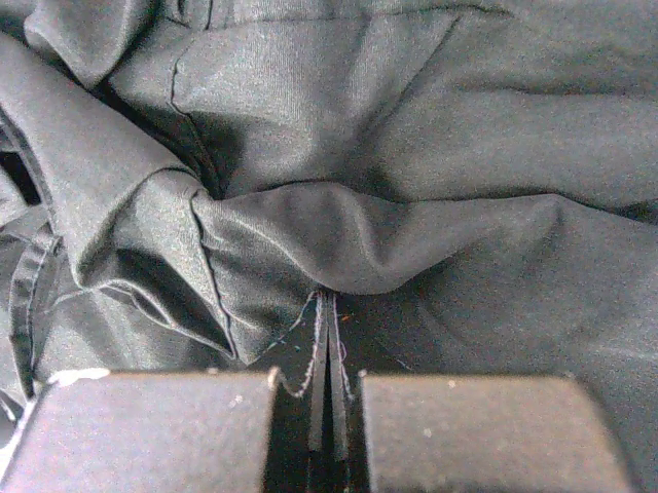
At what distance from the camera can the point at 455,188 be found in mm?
109

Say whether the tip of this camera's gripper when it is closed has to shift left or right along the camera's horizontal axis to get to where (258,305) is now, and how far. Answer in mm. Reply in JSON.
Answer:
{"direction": "left", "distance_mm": 21}

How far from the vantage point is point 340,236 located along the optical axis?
0.112m

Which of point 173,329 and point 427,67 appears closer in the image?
point 427,67

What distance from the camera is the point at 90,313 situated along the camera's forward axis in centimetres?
16.5

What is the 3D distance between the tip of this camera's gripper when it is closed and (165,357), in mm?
65

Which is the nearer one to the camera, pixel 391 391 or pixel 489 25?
pixel 391 391

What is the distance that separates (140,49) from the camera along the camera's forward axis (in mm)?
128

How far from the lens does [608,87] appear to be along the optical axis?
0.309 ft

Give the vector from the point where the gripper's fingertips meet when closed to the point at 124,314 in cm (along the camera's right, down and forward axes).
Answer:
(-7.8, 0.5, 0.5)

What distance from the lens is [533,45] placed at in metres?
0.095

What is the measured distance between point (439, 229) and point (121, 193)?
0.299 feet

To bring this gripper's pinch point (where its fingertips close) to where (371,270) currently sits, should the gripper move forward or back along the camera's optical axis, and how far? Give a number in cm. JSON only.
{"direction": "back", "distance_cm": 3.9}

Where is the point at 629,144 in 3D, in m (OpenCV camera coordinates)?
(0.069, -0.025, 0.093)

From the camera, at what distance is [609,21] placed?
86 millimetres

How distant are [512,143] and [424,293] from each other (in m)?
0.047

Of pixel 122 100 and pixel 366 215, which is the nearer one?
pixel 366 215

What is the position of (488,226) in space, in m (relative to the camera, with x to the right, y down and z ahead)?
(0.040, -0.006, 0.103)

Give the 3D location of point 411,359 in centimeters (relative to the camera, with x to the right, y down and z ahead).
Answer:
(2.3, 3.2, 11.9)

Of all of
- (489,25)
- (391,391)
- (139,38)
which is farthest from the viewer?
(139,38)

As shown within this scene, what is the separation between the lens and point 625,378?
105mm

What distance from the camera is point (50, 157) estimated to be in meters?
0.122

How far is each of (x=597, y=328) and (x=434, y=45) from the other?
8.5cm

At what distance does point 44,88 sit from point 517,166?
14.3 cm

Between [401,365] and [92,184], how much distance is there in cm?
10.3

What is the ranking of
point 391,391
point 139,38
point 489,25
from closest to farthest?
point 391,391 < point 489,25 < point 139,38

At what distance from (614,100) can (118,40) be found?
139 mm
